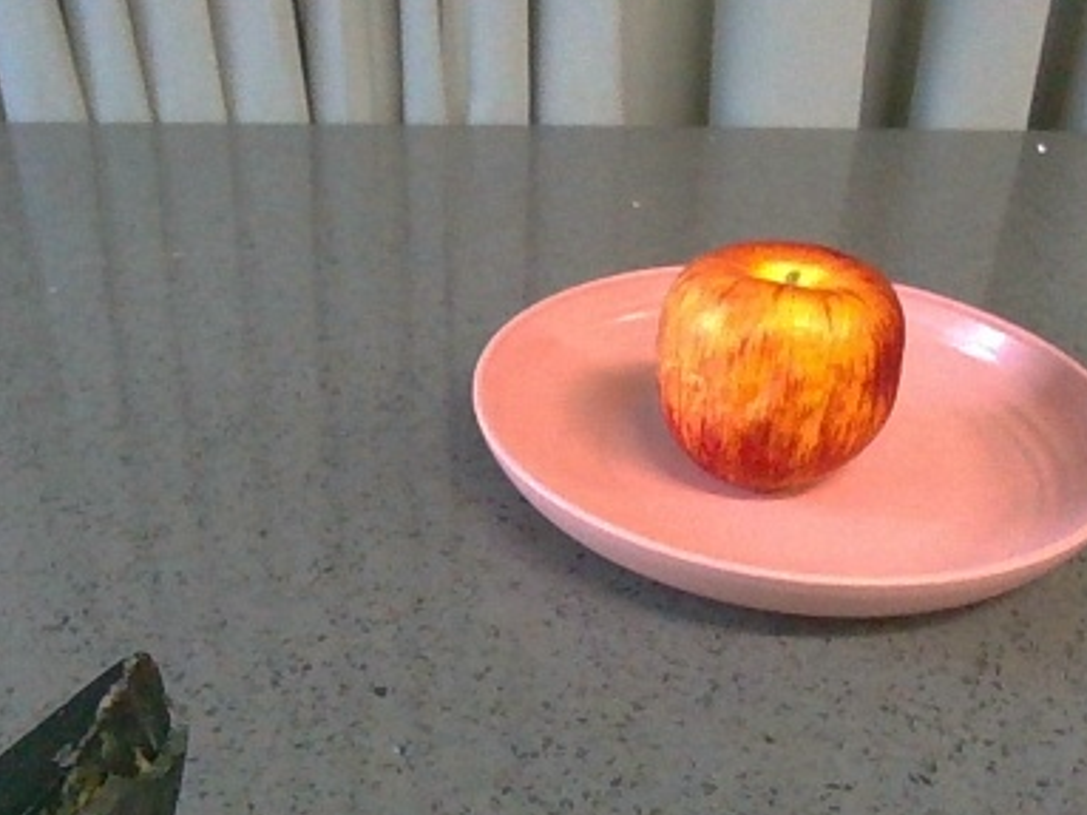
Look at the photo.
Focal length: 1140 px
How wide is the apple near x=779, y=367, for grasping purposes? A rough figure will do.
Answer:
Somewhere near 7 centimeters.
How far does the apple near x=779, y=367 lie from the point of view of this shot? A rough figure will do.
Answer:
Roughly 30 centimeters.
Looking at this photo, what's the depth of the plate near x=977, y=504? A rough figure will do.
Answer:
About 33 centimeters.
